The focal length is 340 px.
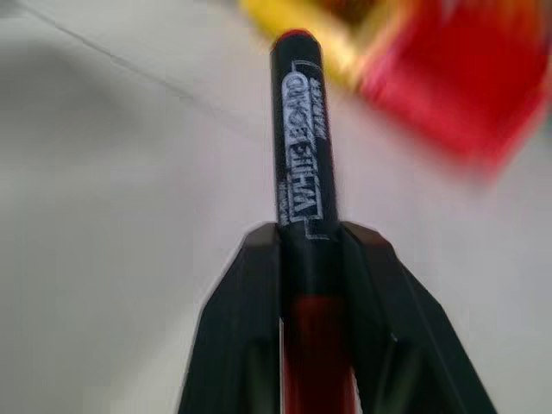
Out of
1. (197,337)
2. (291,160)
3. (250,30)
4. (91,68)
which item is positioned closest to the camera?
(197,337)

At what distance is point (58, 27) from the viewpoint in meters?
0.246

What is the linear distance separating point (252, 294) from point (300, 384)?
2.6cm

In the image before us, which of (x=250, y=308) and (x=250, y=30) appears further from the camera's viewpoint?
(x=250, y=30)

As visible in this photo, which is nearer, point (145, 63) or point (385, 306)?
point (385, 306)

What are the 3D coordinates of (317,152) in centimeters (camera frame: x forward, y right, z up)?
(9.3, 1.3, 1.5)

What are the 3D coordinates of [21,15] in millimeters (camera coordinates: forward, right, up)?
(240, -178, 137)

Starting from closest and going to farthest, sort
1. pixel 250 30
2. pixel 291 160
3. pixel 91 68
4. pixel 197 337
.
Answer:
pixel 197 337 → pixel 291 160 → pixel 91 68 → pixel 250 30

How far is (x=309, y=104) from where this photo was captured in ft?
0.324

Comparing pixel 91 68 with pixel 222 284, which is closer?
pixel 222 284

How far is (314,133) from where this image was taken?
9.5 centimetres

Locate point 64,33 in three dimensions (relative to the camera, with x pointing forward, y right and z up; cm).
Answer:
(24.4, -15.0, 12.6)

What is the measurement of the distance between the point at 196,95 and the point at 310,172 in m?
0.192

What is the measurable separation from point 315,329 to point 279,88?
7.0 cm

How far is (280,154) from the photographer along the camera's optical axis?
0.096 meters

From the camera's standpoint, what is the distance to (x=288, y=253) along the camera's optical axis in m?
0.085

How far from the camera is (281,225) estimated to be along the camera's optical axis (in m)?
0.089

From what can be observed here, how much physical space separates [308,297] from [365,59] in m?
0.272

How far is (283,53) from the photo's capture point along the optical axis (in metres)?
0.107

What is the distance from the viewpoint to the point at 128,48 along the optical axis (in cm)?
25.9

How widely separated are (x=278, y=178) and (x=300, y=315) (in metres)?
0.037

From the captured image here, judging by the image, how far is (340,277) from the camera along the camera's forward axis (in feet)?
0.263
